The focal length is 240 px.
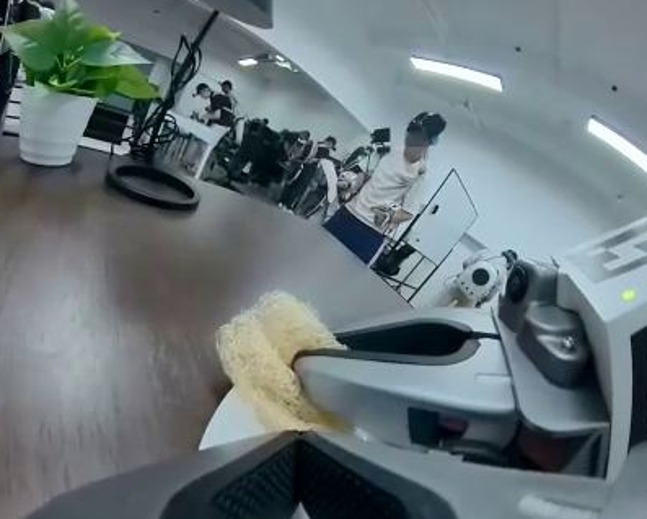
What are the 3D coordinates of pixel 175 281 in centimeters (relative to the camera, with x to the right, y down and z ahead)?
(-11.6, 1.4, 17.3)

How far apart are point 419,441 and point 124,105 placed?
4178 millimetres

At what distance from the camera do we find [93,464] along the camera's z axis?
0.156 feet

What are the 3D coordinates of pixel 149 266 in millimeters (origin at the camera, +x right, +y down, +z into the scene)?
(-138, 1, 169)

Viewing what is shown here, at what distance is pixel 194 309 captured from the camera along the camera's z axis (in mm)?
161

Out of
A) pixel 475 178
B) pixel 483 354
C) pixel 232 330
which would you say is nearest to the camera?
pixel 483 354

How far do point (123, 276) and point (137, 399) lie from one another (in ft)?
0.32

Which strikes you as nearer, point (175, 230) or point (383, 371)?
point (383, 371)

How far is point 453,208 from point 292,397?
2.98 m

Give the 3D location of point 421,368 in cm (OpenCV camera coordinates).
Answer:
(3.9, 4.1, 8.8)

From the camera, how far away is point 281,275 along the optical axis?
300mm

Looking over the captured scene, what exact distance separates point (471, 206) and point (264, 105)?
11.421ft

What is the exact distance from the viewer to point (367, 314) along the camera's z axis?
1.180 ft

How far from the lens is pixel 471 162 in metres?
3.35

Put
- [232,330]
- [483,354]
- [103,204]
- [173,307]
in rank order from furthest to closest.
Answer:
[103,204]
[173,307]
[232,330]
[483,354]

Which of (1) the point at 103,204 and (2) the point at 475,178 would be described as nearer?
(1) the point at 103,204

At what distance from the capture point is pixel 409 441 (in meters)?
0.08

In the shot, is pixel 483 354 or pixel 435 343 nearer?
pixel 483 354

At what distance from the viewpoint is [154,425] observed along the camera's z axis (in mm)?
77

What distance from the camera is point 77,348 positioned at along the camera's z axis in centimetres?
8.1

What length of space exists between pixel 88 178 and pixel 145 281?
215mm

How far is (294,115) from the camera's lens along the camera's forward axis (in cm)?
397.4

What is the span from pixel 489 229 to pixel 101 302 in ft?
12.69
